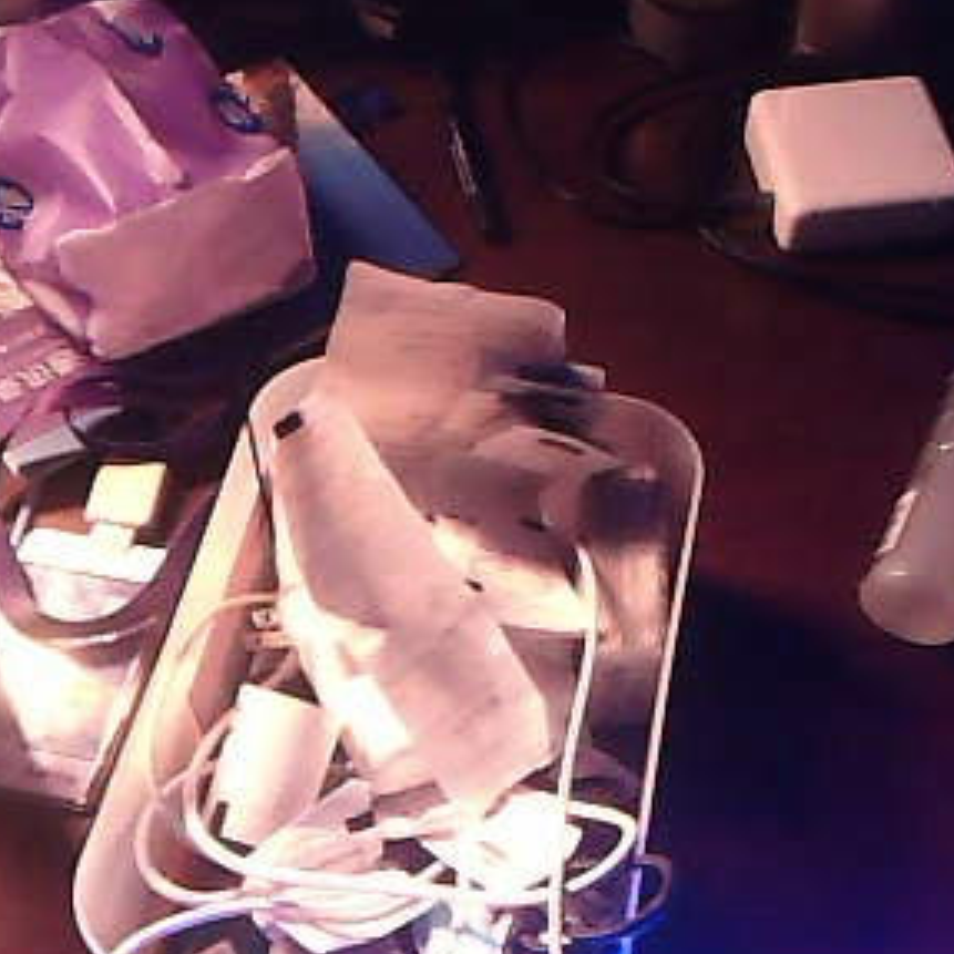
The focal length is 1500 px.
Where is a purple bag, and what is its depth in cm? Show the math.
Location: (114, 161)
Opposite edges: (21, 24), (226, 318)
Apparent span = sqrt((226 - 21)^2 + (318 - 24)^2) = 358 px
True span: about 14.1 cm
Depth = focal length * true span / apparent span = 1500 * 14.1 / 358 = 59.1 cm
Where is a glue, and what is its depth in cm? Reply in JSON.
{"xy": [952, 493], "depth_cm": 54.1}
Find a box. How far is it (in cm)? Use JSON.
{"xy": [679, 493], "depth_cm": 48.8}
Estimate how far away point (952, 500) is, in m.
0.54
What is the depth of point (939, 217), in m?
0.64
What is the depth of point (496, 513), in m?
0.50
